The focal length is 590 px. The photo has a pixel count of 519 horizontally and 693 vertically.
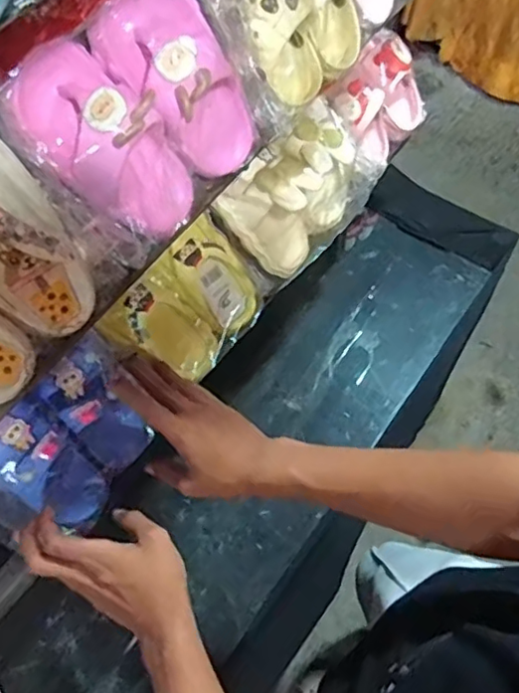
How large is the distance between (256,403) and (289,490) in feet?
1.275

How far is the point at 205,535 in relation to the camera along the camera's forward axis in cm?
79.5

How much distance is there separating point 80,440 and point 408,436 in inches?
23.38

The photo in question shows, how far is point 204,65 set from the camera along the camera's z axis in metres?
0.444

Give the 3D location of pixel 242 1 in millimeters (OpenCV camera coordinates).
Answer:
(-14, -282, 488)

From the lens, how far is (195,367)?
0.675 m

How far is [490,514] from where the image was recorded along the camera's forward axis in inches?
17.12

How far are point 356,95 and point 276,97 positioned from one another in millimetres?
270

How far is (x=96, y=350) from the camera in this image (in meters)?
0.586

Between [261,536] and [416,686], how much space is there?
38.8cm

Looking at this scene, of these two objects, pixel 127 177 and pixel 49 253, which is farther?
pixel 127 177

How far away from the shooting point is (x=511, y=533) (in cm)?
42.2

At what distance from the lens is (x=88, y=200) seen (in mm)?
467

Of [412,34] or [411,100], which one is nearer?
[411,100]

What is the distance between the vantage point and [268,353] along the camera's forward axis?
0.922 m

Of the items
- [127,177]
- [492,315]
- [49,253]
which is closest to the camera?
[49,253]

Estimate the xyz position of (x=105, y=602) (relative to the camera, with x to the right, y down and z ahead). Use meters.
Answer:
(-0.136, 0.226, 0.527)

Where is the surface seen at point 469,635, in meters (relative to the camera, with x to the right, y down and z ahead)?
(0.151, 0.208, 0.424)

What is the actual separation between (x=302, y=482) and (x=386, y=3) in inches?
20.31

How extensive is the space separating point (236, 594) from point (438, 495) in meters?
0.409

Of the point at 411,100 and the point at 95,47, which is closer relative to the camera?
the point at 95,47

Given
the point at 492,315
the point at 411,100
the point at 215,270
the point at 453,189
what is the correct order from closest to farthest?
1. the point at 215,270
2. the point at 411,100
3. the point at 492,315
4. the point at 453,189

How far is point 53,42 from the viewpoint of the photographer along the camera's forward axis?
41.4cm
